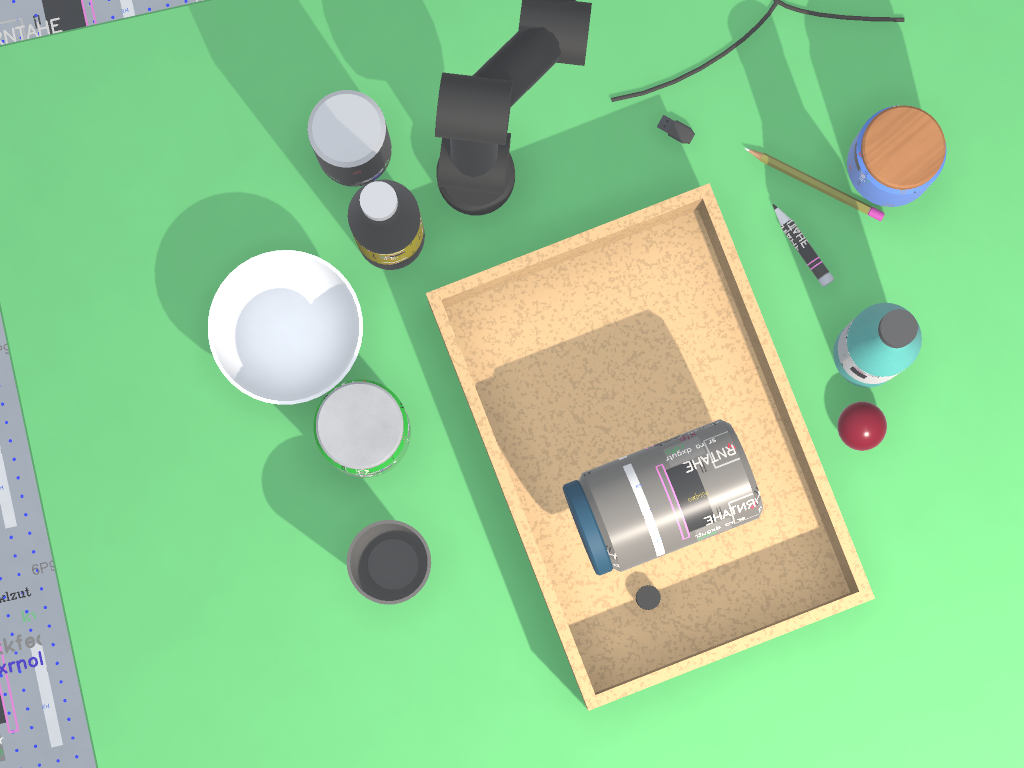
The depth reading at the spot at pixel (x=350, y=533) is 2.71 meters.
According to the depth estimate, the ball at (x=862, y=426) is 2.67 meters from the camera.
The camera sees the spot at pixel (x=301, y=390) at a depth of 2.70 meters.
